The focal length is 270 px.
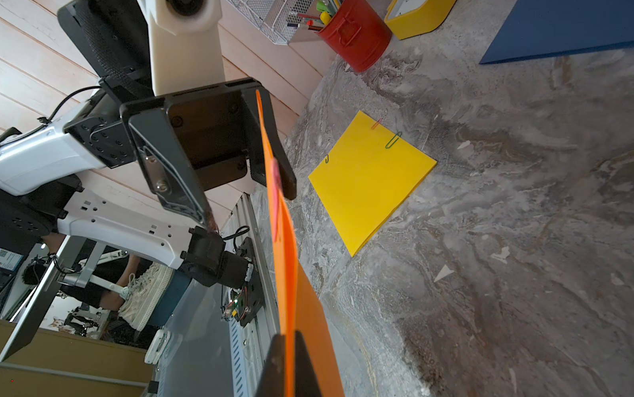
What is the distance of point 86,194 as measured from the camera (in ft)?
1.26

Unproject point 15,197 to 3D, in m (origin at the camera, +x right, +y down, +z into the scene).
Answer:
(-0.407, -0.001, 0.317)

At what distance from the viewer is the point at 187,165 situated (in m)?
0.13

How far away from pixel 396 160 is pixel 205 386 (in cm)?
54.9

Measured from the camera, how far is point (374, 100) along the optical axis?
1.566 feet

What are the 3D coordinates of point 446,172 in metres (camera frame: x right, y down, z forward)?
(0.141, -0.027, 0.311)

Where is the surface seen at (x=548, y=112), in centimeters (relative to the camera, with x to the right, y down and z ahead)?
(20.3, -7.1, 25.8)

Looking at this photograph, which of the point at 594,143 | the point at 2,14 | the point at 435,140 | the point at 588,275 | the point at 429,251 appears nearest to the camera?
the point at 588,275

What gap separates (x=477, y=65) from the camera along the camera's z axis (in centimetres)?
33.9

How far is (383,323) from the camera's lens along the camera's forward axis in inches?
11.60

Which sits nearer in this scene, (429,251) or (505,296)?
(505,296)

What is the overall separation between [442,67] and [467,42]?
36mm

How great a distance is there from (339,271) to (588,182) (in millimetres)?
253

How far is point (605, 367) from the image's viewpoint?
0.18 metres

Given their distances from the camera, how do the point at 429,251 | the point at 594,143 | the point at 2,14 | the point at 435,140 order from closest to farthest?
the point at 594,143, the point at 429,251, the point at 435,140, the point at 2,14

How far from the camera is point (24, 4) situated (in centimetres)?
48.6

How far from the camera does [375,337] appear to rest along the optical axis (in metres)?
0.30

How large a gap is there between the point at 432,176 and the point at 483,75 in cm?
12.1

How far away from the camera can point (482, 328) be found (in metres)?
0.23

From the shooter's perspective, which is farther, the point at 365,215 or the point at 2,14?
the point at 2,14

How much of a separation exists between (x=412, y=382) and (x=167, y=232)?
407mm

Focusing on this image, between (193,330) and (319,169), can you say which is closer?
(319,169)

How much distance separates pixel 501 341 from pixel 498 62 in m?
0.27
